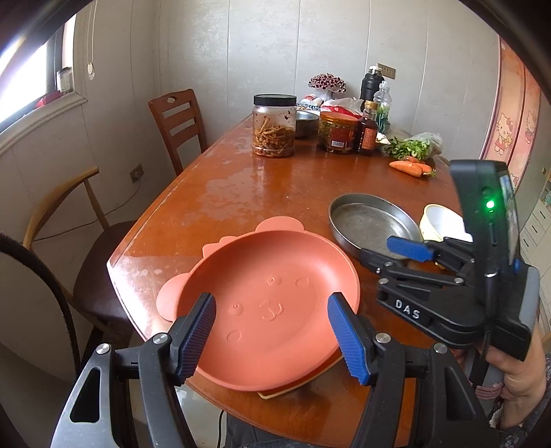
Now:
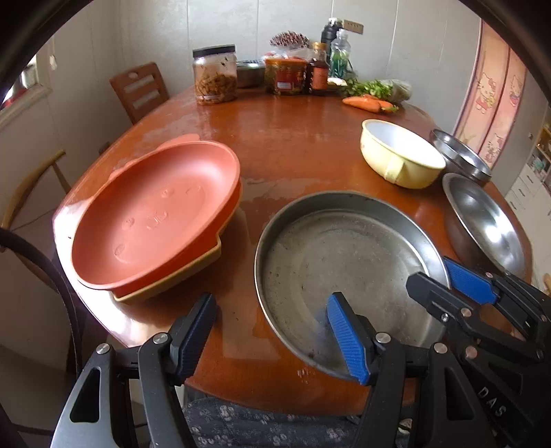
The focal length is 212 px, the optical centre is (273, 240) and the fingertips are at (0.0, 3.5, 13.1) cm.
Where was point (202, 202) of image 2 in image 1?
[315, 299]
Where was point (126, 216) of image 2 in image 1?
[231, 298]
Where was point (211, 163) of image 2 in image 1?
[320, 258]
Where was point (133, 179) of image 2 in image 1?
[233, 256]
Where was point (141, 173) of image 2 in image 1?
[242, 252]
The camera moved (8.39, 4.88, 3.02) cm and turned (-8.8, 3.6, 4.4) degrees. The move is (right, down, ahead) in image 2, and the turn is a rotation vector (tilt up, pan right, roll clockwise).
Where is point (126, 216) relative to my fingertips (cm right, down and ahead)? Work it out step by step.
Match in image 1: (231, 298)
Lens distortion: too large to triangulate
Estimated depth ~ 15.4 cm
Right of the camera ~ -13.0 cm
Down from the camera ~ -2.1 cm
From the fingertips = (right, down, depth) - fingertips = (-13.0, -2.1, 15.4) - (0.0, 3.5, 13.1) = (-13.0, -5.6, 2.3) cm
If I closed now, would that point be between the fingertips? no
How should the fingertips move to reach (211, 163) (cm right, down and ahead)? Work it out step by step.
Match in image 1: (320, 258)
Lens distortion: too large to triangulate
Estimated depth ~ 17.0 cm
Right of the camera ~ -5.4 cm
Down from the camera ~ -6.7 cm
From the fingertips = (right, down, depth) - fingertips = (-5.4, -6.7, 17.0) - (0.0, 3.5, 13.1) = (-5.4, -10.2, 3.9) cm
If I closed now, would that point be between the fingertips? no
